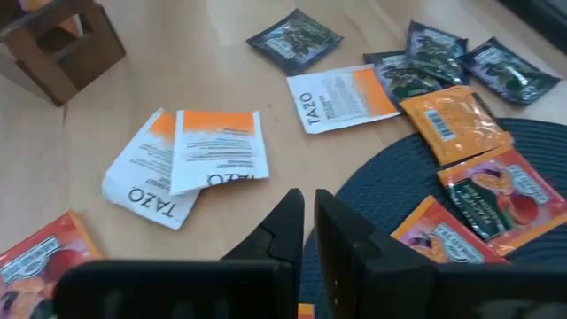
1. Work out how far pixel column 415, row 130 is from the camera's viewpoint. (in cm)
The camera is 24.2 cm from pixel column 415, row 130.
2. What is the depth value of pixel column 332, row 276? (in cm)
8.5 cm from the camera.
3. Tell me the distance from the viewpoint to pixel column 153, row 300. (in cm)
Maybe 3.5 cm.
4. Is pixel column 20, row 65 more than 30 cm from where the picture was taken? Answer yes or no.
no
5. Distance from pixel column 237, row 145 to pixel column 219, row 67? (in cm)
The distance is about 9.4 cm.
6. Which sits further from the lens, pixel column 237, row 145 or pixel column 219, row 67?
Looks like pixel column 219, row 67.
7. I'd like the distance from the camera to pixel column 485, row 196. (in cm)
The camera is 20.6 cm from pixel column 485, row 196.
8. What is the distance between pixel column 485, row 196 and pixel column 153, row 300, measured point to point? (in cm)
The distance is about 23.7 cm.
